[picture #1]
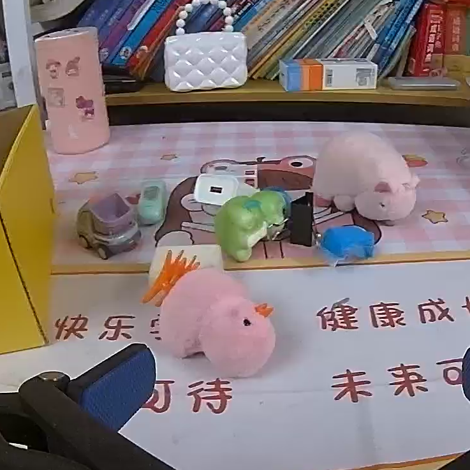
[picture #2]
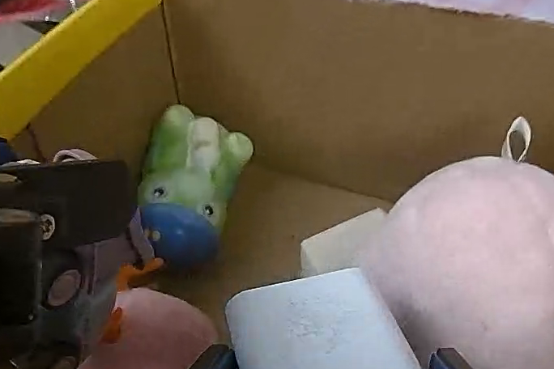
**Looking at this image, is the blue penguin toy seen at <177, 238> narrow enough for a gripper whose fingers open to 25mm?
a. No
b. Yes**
a

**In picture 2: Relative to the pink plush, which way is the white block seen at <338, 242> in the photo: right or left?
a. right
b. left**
b

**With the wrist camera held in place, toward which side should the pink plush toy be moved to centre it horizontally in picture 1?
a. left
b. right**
a

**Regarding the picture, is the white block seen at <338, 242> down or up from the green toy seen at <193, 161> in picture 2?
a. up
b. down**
b

